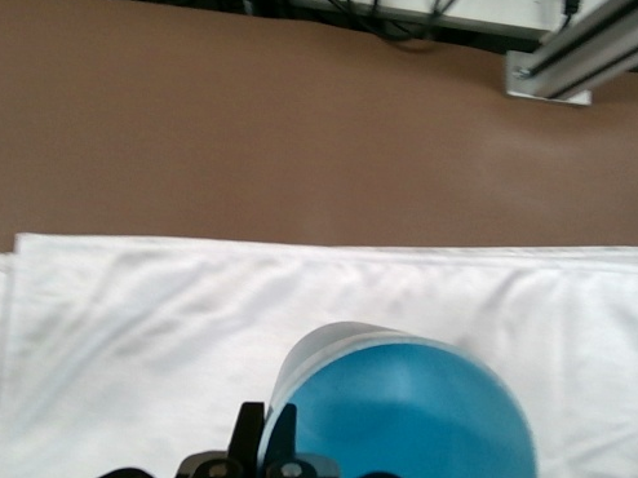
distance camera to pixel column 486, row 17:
47 centimetres
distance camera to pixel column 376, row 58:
43 centimetres
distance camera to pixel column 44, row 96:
37 centimetres
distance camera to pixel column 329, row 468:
13 centimetres
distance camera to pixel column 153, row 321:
37 centimetres
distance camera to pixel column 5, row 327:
35 centimetres
